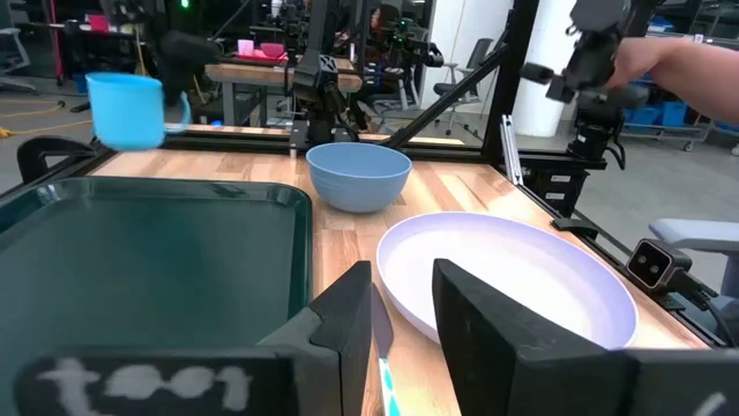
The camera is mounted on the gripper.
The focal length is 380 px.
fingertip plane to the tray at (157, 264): 0.243 meters
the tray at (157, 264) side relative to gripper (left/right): left
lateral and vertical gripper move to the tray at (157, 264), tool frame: left 0.232 meters and down 0.126 meters
